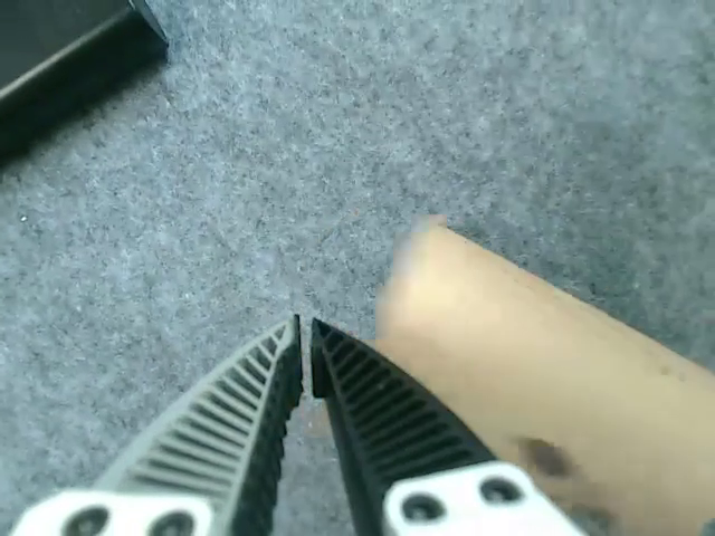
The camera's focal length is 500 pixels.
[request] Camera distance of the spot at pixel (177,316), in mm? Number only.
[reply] 190
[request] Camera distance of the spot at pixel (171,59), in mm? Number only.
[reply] 182
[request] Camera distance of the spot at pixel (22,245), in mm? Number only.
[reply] 190
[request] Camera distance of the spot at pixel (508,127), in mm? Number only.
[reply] 176
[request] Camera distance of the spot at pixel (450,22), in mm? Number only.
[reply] 175
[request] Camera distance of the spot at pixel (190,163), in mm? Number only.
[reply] 185
